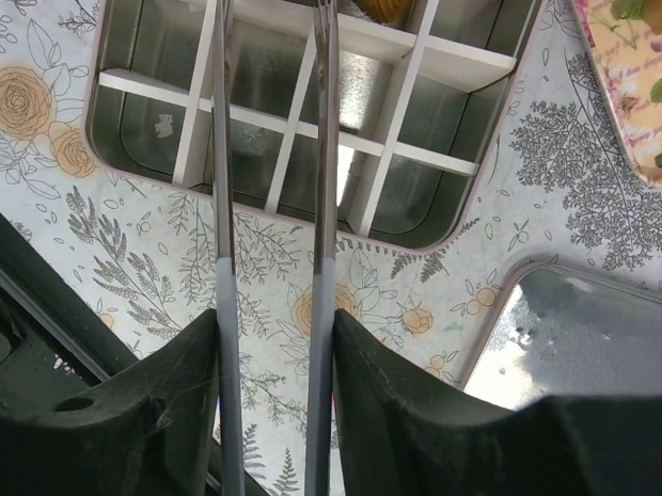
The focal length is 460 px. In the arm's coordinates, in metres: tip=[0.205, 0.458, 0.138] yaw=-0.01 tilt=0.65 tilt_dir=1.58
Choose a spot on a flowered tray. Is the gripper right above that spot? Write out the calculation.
Flowered tray: at (658, 69)
Spot straight below the gripper: (280, 244)
Offset right in the picture ~ 0.204 m
Offset up in the picture ~ 0.097 m
Picture right, in the arm's axes = (cos(yaw), sin(yaw)) = (cos(-0.01), sin(-0.01)) = (1.000, -0.010)
Picture up, in the arm's axes = (-sin(yaw), cos(yaw)) = (0.010, 1.000)
Move = offset right * picture right + offset up * picture up = 0.204 * (1.000, -0.010) + 0.097 * (0.010, 1.000) = (0.205, 0.095) m
Goal = tip + move = (0.205, 0.458) + (0.205, 0.095) = (0.410, 0.553) m
Length of the move = sqrt(0.205**2 + 0.095**2) = 0.226 m
Lined up (within 0.02 m)? 0.226 >= 0.02, so no
